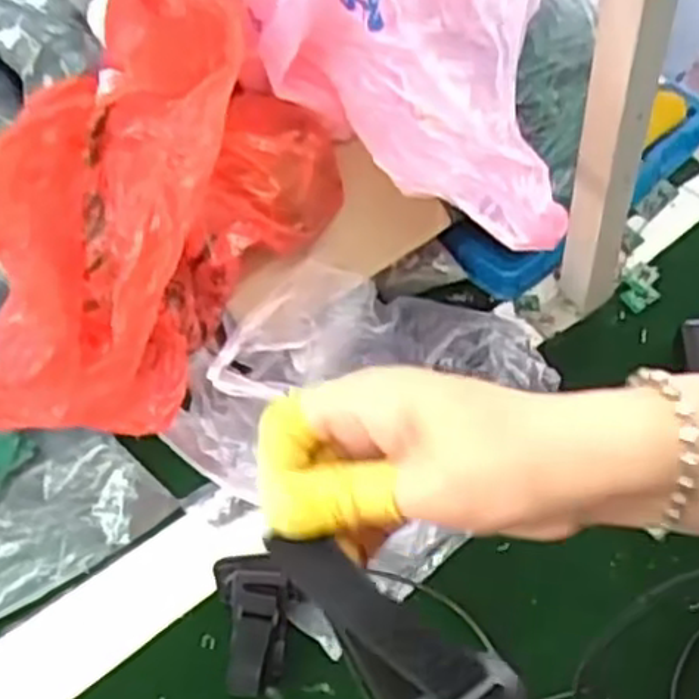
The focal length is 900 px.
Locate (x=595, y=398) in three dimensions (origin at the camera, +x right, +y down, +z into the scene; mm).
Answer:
(84, 17, 303)

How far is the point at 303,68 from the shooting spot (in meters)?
0.619

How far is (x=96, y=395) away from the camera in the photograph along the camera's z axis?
54.8 centimetres

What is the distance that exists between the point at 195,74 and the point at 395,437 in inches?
14.30

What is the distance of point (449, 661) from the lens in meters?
0.246

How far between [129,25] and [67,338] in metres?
0.210

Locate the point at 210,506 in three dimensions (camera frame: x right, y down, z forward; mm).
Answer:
(-97, 113, 648)

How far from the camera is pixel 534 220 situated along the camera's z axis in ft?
1.831

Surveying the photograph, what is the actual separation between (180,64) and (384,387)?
1.162 ft

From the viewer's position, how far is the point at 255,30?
0.603m

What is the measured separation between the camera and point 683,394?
294mm

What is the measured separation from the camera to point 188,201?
1.799ft

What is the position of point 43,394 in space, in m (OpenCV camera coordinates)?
(-0.165, 0.030, 0.534)

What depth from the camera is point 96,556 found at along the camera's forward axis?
646mm

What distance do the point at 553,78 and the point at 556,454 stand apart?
450 mm

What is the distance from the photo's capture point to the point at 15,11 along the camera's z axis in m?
0.737

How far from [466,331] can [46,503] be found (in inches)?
12.79

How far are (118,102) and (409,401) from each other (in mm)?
353
